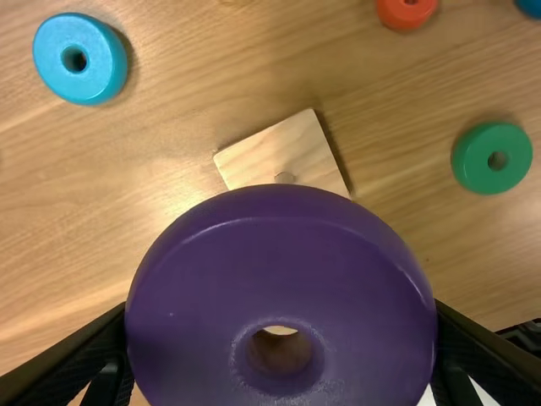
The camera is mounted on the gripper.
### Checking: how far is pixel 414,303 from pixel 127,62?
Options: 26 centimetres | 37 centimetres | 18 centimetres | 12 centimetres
26 centimetres

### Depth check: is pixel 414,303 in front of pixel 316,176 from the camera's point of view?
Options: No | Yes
Yes

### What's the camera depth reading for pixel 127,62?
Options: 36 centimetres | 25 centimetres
25 centimetres

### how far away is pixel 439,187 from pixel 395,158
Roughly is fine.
5 centimetres

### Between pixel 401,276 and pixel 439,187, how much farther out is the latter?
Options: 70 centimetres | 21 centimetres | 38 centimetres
21 centimetres

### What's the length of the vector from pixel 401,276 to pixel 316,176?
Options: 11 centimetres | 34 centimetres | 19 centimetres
19 centimetres

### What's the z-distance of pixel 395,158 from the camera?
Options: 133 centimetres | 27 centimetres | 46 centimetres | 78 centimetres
27 centimetres

